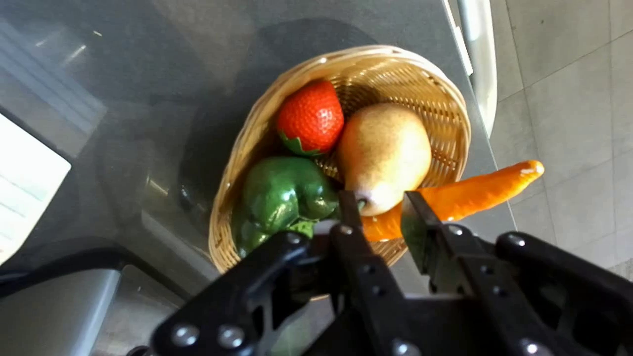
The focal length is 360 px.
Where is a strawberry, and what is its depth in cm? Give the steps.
Location: (311, 118)
Opposite edges: (281, 141), (340, 104)
Apparent size = sqrt((340 - 281)**2 + (141 - 104)**2) = 70 px
Actual size ~ 4.2 cm
Distance from the camera = focal length * actual size / apparent size = 360 * 4.2 / 70 = 21.6 cm
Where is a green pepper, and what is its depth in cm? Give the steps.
Location: (287, 195)
Opposite edges: (233, 218), (324, 175)
Apparent size = sqrt((324 - 233)**2 + (218 - 175)**2) = 101 px
Actual size ~ 6.2 cm
Distance from the camera = focal length * actual size / apparent size = 360 * 6.2 / 101 = 22.1 cm
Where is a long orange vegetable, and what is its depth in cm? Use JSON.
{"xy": [479, 190], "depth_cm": 19.9}
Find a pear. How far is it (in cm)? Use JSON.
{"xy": [388, 149], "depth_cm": 20.9}
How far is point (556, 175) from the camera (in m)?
1.665
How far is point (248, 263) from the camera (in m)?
0.107
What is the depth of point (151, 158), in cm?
27.8
